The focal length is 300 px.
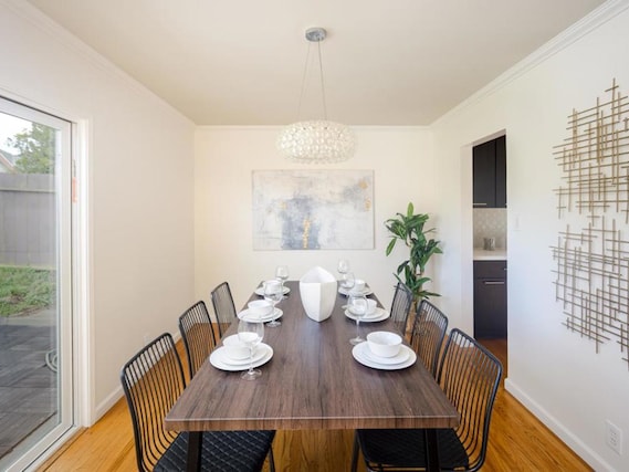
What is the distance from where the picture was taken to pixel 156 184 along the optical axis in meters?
3.00

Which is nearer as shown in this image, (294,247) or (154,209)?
(154,209)

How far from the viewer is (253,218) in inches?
153

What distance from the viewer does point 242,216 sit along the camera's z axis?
3.90m

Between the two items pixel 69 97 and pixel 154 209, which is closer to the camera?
pixel 69 97

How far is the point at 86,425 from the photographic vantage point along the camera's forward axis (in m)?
2.09

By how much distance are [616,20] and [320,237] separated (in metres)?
2.98

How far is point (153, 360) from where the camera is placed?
131 centimetres

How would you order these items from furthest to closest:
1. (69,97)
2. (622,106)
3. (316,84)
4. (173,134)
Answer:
(173,134) > (316,84) > (69,97) > (622,106)

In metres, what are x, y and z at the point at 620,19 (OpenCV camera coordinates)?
(1.60, -1.13, 1.57)

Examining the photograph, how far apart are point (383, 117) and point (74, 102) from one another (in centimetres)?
284

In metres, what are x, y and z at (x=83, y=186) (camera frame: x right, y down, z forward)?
(-1.56, -0.34, 2.07)

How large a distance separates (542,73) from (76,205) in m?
3.30

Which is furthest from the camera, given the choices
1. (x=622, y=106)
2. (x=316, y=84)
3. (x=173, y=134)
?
(x=173, y=134)

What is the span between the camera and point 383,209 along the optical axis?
3.90 m

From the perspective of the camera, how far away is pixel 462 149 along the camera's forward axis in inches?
126

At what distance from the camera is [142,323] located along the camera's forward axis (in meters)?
2.75

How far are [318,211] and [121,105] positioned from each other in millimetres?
2252

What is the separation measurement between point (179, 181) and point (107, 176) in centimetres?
121

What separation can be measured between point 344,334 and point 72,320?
182cm

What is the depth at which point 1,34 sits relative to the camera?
1.54 m

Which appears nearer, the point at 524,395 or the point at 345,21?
the point at 345,21

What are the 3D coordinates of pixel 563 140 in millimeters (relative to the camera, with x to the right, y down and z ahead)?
(1603, -613, 1940)
